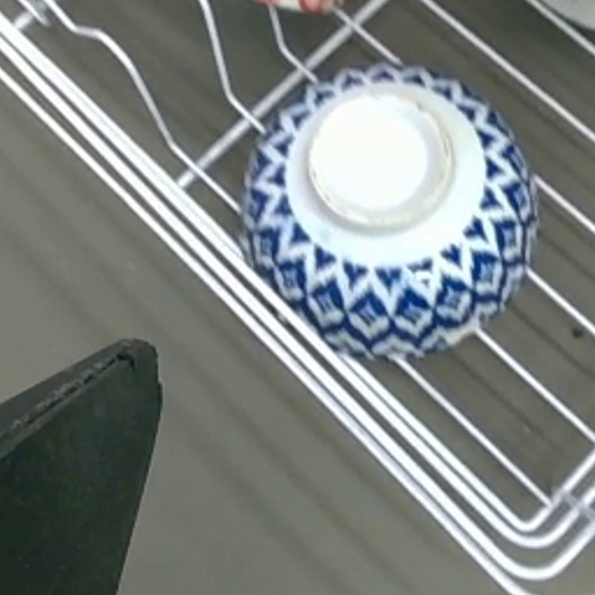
- To be horizontally centred in the wrist-camera photo, does the blue floral bowl located at (391, 205) need to move right or left?
- left
- For grasp planning: is the width of the blue floral bowl located at (391, 205) more than 4 cm? Write 1 for yes and 0 for no.
- 1
